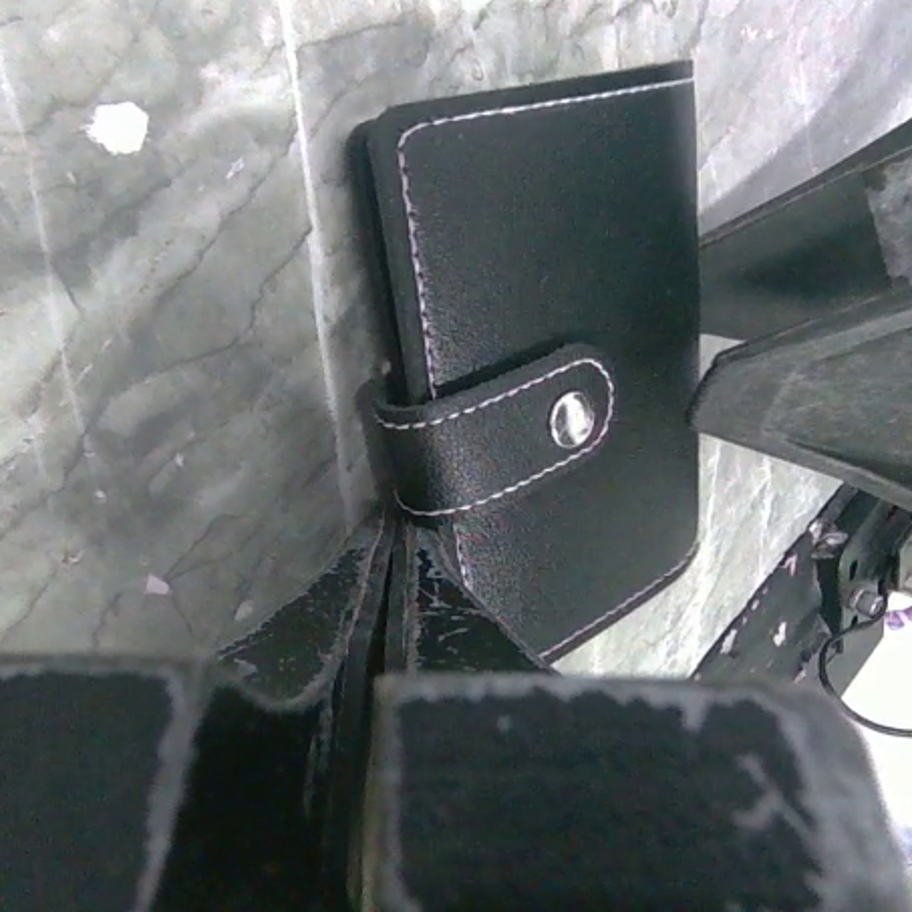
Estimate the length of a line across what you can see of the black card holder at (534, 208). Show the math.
True size ≈ 10.3 cm
Edge pixels: (521, 90), (565, 652)
Size in the image = sqrt((565 - 521)^2 + (652 - 90)^2) = 564 px
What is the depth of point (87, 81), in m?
0.10
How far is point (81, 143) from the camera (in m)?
0.10
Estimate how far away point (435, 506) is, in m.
0.13
